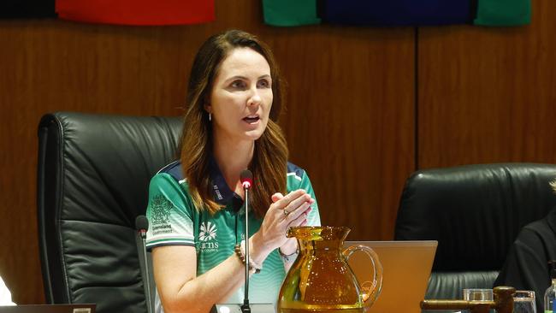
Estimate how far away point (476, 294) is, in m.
5.592
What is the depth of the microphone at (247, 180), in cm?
584.2
